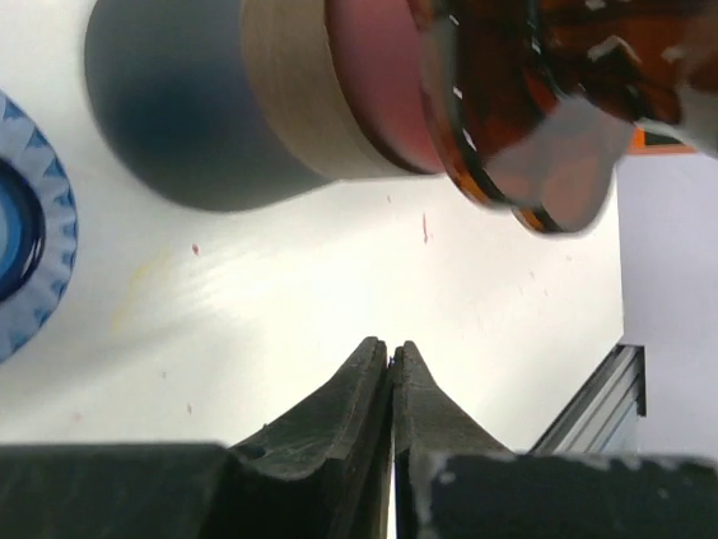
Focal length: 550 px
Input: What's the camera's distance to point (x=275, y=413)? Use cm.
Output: That's 24.7 centimeters.
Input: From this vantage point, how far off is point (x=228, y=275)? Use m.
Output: Its depth is about 0.226 meters.
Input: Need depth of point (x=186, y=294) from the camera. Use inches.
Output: Close to 8.4 inches.
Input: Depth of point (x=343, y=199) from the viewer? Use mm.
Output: Maybe 267 millimeters.
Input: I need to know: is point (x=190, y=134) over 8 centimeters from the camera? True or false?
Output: true
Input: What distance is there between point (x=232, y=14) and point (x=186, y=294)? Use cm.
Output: Somewhere around 10.9 centimeters.
